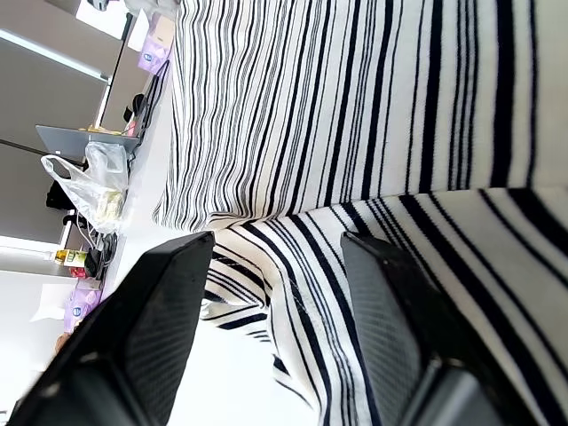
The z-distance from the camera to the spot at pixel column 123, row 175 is 33 inches.
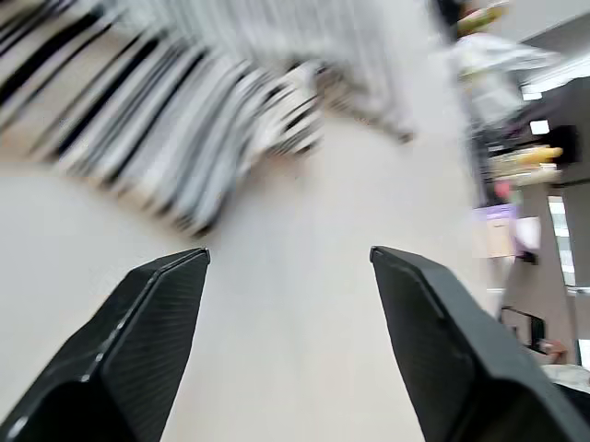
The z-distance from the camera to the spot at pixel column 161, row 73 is 5 inches.
